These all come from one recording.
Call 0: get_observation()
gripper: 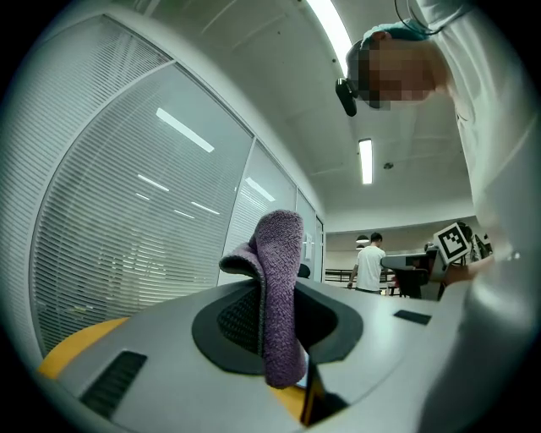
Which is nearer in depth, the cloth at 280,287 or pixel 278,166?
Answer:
the cloth at 280,287
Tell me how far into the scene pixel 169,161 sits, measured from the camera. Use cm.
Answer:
about 60.6 cm
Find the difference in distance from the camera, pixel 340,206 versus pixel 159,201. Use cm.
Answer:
about 311.9 cm
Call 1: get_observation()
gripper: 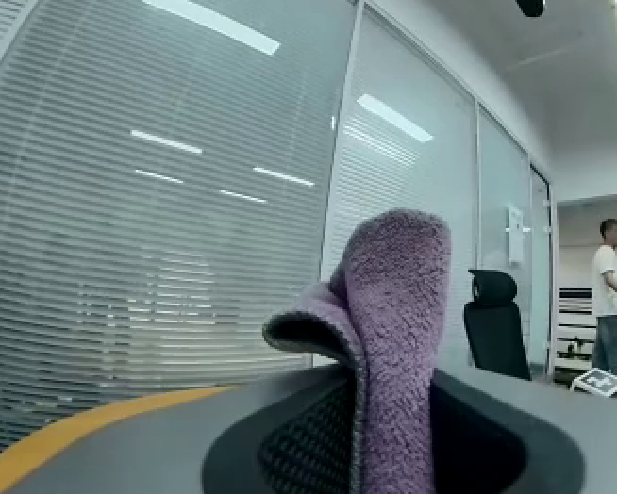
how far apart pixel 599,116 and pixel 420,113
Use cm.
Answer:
about 318.4 cm
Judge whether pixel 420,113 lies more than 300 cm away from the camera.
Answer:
no
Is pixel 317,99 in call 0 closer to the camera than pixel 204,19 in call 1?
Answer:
no
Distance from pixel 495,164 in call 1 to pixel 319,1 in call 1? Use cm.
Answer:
about 162.0 cm
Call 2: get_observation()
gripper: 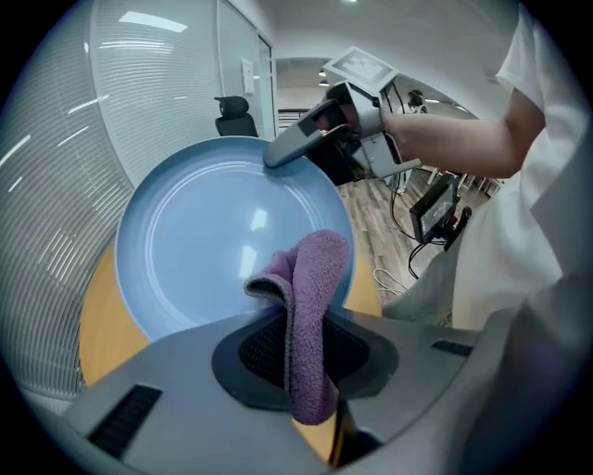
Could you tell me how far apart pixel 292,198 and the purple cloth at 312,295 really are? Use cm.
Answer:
about 12.0 cm
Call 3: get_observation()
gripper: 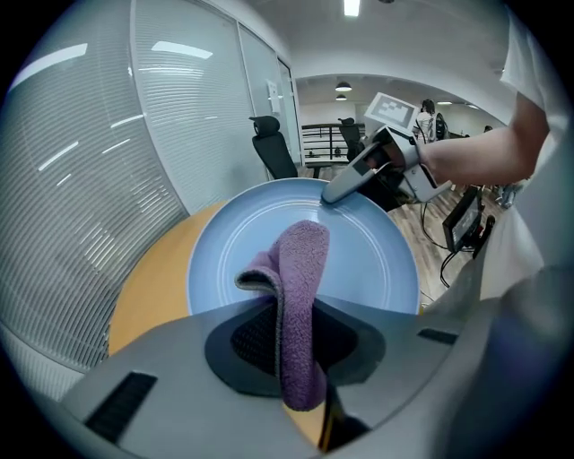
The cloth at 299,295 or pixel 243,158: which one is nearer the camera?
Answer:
the cloth at 299,295
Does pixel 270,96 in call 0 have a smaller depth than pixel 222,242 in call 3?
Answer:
no
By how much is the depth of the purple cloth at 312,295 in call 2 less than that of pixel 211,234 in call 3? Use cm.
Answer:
6.6 cm
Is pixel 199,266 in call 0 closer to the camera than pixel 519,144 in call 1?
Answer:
yes
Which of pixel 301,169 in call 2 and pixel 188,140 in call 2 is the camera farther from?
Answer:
pixel 188,140 in call 2
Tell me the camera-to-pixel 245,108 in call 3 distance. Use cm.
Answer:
about 102.3 cm
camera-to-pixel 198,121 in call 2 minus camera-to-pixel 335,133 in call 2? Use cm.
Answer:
about 62.1 cm
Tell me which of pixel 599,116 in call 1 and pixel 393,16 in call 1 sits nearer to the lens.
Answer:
pixel 393,16 in call 1
